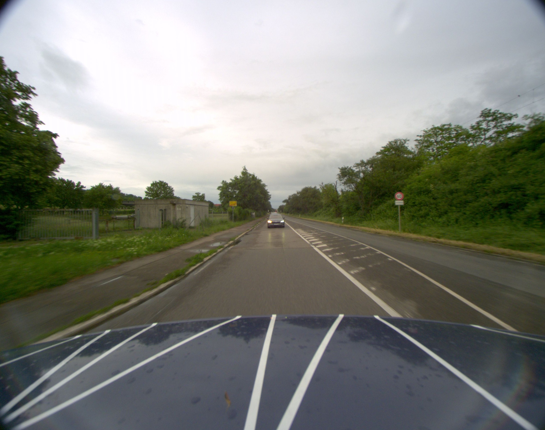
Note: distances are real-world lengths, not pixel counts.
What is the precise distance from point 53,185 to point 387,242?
20.6m

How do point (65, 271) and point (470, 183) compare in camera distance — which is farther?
point (470, 183)

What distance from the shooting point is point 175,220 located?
21311 mm

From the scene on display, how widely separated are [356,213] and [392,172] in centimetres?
673

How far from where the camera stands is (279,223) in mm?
21531

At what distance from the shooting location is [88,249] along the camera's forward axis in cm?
798

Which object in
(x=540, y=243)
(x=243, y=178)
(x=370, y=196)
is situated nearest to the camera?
(x=540, y=243)

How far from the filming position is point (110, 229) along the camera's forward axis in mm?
17717

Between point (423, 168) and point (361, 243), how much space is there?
21758 mm

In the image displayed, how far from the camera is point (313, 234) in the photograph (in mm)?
13415

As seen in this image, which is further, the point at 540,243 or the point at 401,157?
the point at 401,157

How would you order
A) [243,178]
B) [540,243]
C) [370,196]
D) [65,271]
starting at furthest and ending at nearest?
[243,178] > [370,196] > [540,243] > [65,271]

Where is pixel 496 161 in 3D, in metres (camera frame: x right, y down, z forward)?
(14.73, -3.52, 12.91)

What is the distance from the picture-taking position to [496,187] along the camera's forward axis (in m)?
10.9

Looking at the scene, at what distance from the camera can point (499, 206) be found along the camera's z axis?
35.8ft

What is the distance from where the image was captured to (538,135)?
11.6 meters

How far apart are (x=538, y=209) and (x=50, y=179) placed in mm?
26365

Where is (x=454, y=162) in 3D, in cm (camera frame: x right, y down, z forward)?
(1620, -465, 1751)

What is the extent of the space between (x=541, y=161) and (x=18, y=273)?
21.9 metres

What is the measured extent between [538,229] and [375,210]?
1588cm

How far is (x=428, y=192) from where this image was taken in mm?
16997

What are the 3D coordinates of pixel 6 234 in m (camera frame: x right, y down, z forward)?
(-15.27, 1.11, 11.62)

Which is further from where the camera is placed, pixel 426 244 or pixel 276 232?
pixel 276 232
